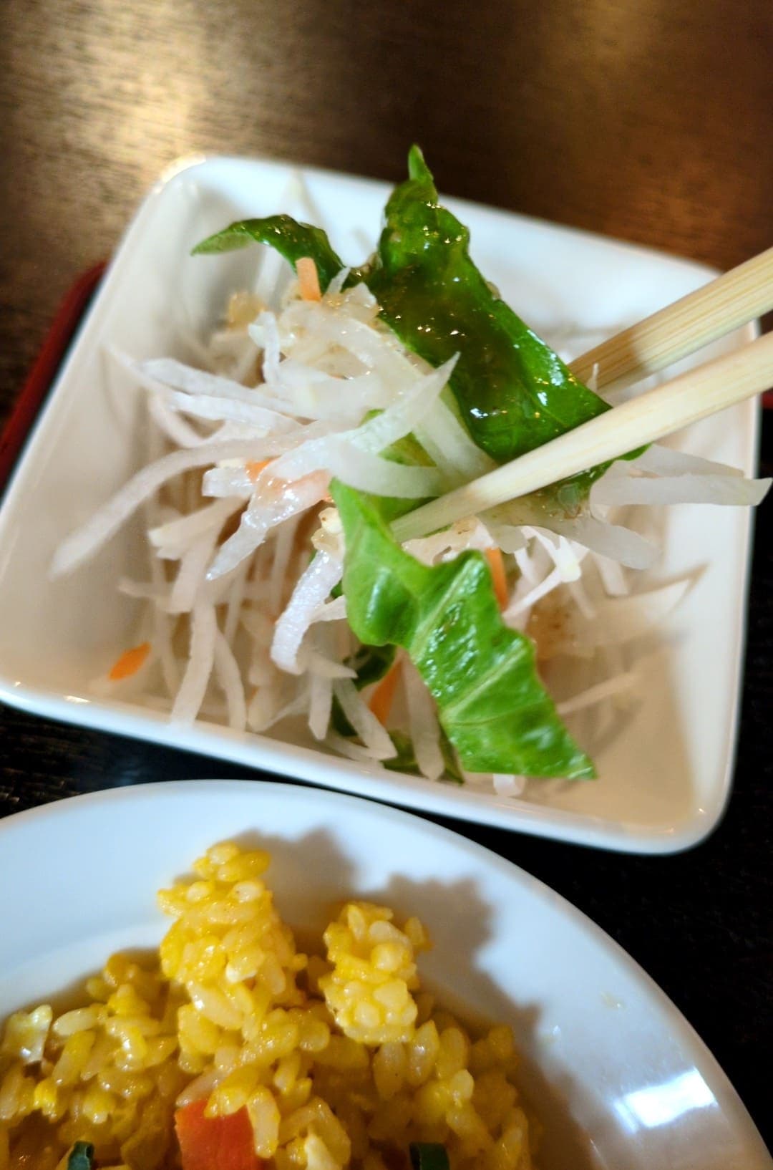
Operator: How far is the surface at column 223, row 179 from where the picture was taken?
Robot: Approx. 21.5 centimeters
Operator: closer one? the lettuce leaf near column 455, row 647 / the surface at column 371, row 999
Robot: The lettuce leaf near column 455, row 647
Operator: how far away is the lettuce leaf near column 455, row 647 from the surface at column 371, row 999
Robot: Approx. 6.6 centimeters
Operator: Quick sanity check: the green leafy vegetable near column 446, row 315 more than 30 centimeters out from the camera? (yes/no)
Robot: No
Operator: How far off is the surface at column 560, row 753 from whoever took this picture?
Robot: Approx. 13.2 centimeters
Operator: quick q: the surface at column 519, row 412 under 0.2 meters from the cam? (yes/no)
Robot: Yes
